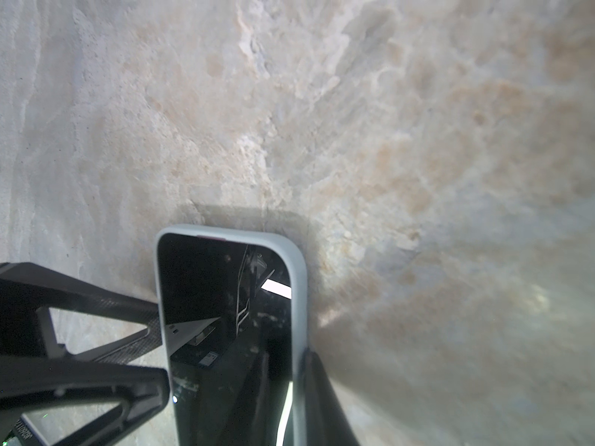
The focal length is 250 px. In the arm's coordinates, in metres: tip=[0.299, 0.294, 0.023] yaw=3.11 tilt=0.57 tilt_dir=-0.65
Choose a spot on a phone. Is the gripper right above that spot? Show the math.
Phone: at (232, 277)
Where the gripper would land: (284, 365)
Offset right in the image: about -0.023 m
Offset up in the image: about 0.029 m
Image right, in the arm's axes = (cos(yaw), sin(yaw)) = (cos(3.11), sin(3.11)) = (-1.000, 0.032)
Image up, in the arm's axes = (-sin(yaw), cos(yaw)) = (-0.032, -1.000)
Move = offset right * image right + offset up * image up = -0.023 * (-1.000, 0.032) + 0.029 * (-0.032, -1.000) = (0.022, -0.030) m
Goal = tip + move = (0.299, 0.294) + (0.022, -0.030) = (0.321, 0.264) m
Distance to move = sqrt(0.022^2 + (-0.030)^2) = 0.037 m
Lined up (within 0.02 m)? 0.037 >= 0.02, so no
